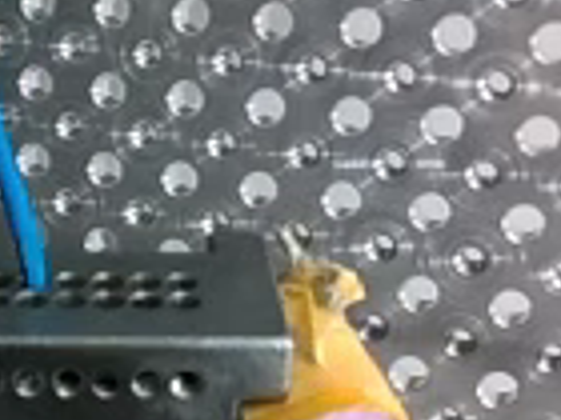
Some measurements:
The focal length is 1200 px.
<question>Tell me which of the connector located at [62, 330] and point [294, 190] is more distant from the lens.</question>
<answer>point [294, 190]</answer>
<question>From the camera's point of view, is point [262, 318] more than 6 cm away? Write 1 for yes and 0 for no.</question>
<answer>1</answer>
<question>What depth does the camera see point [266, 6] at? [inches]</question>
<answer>11.3 in</answer>
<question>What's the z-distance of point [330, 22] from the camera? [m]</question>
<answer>0.285 m</answer>
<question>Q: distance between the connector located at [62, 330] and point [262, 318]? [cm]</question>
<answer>2.0 cm</answer>
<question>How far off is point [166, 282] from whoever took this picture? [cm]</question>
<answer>12.3 cm</answer>
